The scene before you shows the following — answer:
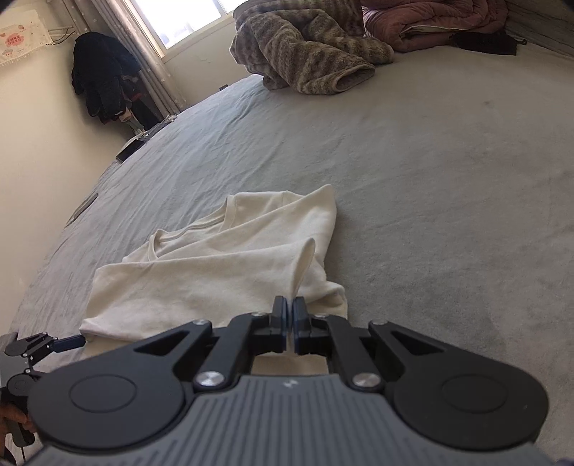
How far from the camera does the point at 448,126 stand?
268 mm

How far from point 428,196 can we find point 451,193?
0.022m

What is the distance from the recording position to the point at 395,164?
0.857ft

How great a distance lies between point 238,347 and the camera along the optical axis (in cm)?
7.1

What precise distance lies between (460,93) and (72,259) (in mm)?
939

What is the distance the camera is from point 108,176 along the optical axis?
111.1cm

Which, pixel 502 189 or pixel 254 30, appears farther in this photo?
pixel 254 30

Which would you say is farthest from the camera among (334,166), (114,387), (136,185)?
(136,185)

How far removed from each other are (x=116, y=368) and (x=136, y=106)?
2697mm

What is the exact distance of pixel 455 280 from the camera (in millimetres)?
155

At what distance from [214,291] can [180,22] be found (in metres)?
2.726

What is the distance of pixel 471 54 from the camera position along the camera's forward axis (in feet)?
1.337

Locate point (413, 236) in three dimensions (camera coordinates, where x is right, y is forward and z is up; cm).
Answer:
(9.9, 19.4, 0.2)

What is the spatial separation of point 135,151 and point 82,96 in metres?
1.424

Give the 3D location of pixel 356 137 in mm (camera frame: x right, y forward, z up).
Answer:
(91, 330, 135)

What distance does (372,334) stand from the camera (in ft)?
0.265

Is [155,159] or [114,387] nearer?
[114,387]

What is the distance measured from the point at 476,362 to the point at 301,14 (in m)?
0.820

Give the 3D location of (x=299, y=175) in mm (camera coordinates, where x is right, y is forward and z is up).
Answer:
(13, 322, 76)

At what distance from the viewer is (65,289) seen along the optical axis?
449 millimetres

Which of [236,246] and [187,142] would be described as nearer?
[236,246]

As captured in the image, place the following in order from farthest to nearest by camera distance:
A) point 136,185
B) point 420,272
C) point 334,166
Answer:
point 136,185 > point 334,166 > point 420,272

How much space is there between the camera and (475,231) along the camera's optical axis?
0.559 ft
